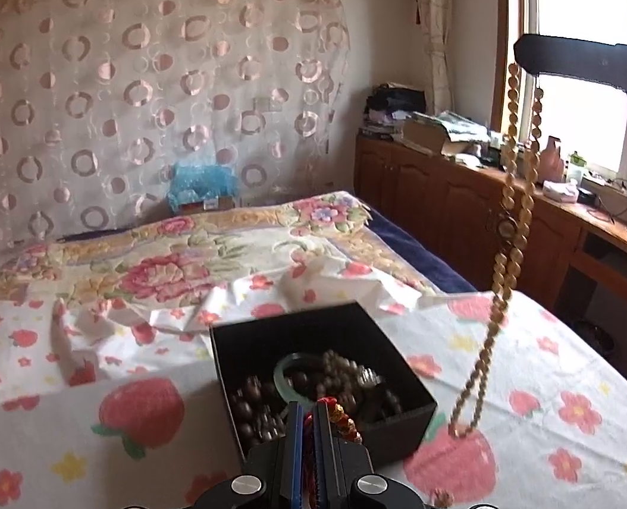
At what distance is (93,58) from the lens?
1.44 m

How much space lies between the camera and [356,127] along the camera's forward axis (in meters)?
2.25

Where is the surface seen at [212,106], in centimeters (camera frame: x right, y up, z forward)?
(-54.2, 84.0, 186.1)

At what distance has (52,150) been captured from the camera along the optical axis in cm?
151.8

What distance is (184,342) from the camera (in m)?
0.74

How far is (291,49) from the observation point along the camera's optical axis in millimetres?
1861

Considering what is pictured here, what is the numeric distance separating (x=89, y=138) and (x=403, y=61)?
6.395 ft

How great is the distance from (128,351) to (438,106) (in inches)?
79.88

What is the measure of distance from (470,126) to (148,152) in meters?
1.68

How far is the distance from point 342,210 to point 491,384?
3.838ft

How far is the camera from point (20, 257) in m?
1.02

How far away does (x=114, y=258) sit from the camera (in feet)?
3.63

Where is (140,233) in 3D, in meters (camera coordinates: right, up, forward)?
(-0.631, 0.095, 1.239)

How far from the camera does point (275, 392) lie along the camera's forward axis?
0.831ft

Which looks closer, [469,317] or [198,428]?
[198,428]

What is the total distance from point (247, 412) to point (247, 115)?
1.97 metres

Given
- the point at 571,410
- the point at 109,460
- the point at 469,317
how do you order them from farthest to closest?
the point at 469,317 → the point at 571,410 → the point at 109,460

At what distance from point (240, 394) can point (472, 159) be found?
170.1cm

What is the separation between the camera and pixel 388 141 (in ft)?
6.75

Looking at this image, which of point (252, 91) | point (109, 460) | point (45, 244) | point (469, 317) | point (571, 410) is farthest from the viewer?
point (252, 91)

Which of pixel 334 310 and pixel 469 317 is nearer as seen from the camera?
pixel 334 310

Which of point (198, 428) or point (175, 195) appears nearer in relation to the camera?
point (198, 428)

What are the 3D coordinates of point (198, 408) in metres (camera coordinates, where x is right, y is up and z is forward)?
(-0.093, -0.122, 0.265)
